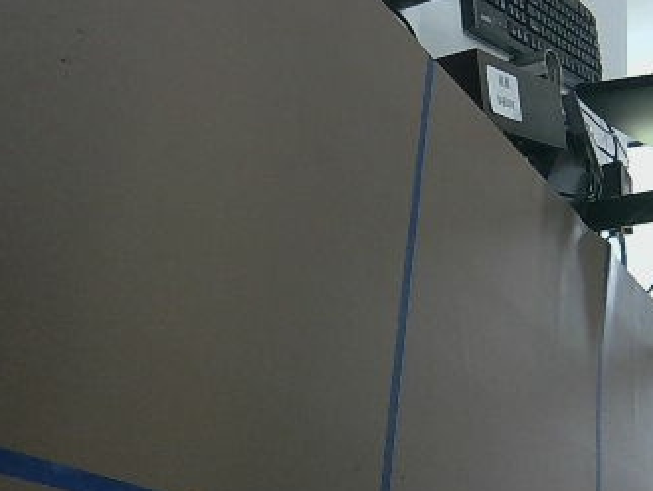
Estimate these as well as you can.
1. I need the depth offset of pixel (440, 234) relative to pixel (327, 450), please.
157 mm
2. I need the actual distance from pixel (327, 450) to pixel (440, 234), not the on-screen one.
227 mm
3. What's nearer the camera in this picture, pixel (402, 84) or pixel (24, 145)?
pixel (24, 145)
4. Pixel (412, 406) or pixel (177, 80): which one is farther away from the camera?
pixel (412, 406)
5. Depth reading at pixel (608, 410)?
995 mm
6. Between pixel (402, 84) and pixel (412, 406), what's the distance?
247 mm
